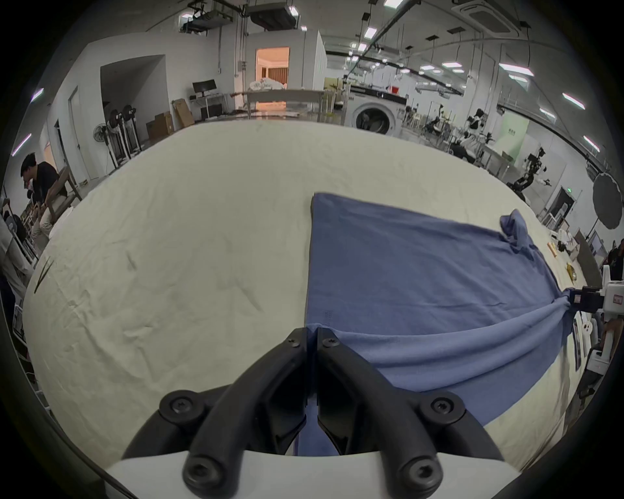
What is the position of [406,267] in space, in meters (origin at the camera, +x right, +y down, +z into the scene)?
(0.107, 0.021, 0.193)

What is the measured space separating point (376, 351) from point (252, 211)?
8.58 inches

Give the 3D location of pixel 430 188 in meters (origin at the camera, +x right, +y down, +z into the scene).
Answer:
(0.266, -0.138, 0.348)

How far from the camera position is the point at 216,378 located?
0.109m

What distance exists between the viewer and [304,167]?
13.34 inches

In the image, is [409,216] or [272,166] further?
[272,166]

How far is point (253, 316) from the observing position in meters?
0.147

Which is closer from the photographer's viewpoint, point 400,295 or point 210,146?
point 400,295

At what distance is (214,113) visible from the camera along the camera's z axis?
12.903ft

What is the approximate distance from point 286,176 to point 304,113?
5.537 m

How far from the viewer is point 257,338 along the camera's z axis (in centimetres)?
13.6

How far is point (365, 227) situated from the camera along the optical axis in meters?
0.229

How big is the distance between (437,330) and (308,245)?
0.167 metres

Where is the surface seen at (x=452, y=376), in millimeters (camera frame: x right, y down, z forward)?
(136, 123, 115)

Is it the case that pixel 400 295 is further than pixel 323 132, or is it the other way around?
pixel 323 132

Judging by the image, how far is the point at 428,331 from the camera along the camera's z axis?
5.75 inches

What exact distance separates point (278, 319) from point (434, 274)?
18.3 cm

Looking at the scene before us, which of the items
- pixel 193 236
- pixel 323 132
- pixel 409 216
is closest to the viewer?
pixel 193 236

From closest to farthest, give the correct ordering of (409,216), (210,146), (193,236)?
(193,236)
(409,216)
(210,146)

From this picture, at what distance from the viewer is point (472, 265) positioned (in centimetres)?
20.0

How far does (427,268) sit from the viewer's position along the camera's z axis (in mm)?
194

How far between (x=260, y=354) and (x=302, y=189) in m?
0.238

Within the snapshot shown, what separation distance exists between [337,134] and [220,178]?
0.471m
